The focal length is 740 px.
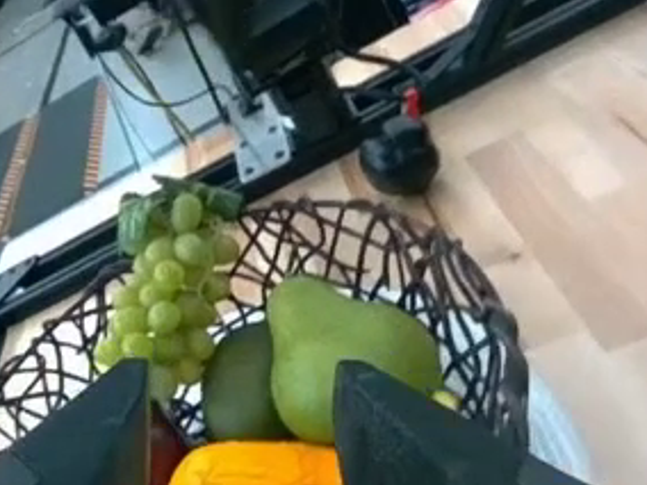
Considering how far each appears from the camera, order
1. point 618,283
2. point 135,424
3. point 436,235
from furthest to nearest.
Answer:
point 618,283 > point 436,235 > point 135,424

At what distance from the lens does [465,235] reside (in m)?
0.502

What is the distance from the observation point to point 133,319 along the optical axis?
0.389 meters

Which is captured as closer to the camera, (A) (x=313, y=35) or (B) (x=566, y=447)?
(B) (x=566, y=447)

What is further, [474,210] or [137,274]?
[474,210]

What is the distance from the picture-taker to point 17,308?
0.666m

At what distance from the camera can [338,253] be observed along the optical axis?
433 mm

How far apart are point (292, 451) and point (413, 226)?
0.121m

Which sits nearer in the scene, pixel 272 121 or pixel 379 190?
pixel 379 190

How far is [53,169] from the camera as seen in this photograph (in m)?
3.235

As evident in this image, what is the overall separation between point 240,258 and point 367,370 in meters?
0.348

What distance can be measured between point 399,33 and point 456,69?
0.509 feet

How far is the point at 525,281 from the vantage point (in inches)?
17.85

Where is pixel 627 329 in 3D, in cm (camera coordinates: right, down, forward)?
(14.8, 4.4, 40.2)

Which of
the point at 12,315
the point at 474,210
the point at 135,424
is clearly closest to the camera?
the point at 135,424

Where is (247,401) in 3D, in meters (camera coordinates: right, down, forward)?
(-0.040, 0.083, 0.380)

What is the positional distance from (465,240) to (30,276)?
0.434 m

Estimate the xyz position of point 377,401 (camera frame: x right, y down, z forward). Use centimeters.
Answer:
(0.6, 1.9, 9.1)

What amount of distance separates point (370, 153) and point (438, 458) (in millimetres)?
484

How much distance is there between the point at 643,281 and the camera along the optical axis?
1.381 ft

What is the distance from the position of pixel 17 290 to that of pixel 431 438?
693 mm

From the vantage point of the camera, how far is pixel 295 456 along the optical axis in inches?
13.33

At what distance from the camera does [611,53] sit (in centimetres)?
58.6
